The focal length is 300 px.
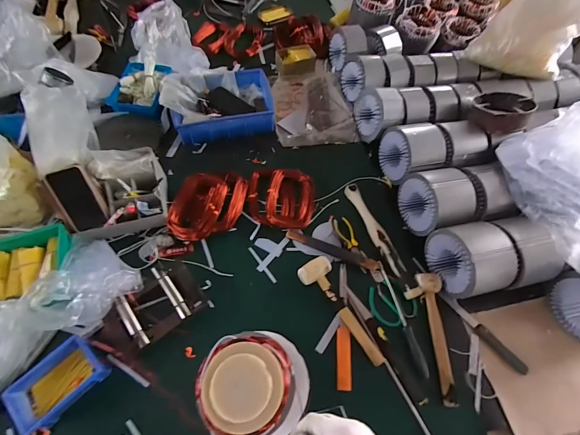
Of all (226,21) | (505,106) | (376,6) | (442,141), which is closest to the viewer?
(442,141)

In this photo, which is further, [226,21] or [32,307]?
[226,21]

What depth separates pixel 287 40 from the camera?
3.825 ft

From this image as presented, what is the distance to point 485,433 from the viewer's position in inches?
22.82

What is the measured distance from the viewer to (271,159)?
922 mm

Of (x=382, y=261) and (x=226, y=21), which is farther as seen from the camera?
(x=226, y=21)

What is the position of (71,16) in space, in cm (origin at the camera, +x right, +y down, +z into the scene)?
(-84.9, -78.1, 117.0)

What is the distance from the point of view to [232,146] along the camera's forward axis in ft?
3.028

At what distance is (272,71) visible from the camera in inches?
43.27

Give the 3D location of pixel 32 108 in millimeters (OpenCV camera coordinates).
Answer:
(-527, -223, 616)

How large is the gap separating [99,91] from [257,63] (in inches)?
21.03

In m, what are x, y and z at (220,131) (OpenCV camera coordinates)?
(-0.209, -0.258, 0.900)

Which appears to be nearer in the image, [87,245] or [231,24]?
[87,245]

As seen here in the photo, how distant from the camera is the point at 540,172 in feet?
2.263

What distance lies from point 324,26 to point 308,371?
1.226m

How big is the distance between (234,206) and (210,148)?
23.4 centimetres

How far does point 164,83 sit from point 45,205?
0.439 meters

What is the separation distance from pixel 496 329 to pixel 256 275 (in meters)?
0.553

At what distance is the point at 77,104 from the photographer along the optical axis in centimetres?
66.0

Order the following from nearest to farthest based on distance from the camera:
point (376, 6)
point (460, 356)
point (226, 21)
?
point (460, 356)
point (376, 6)
point (226, 21)

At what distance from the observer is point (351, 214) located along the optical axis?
31.35 inches

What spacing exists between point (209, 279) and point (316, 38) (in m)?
0.945

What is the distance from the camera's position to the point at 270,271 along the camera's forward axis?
736 millimetres
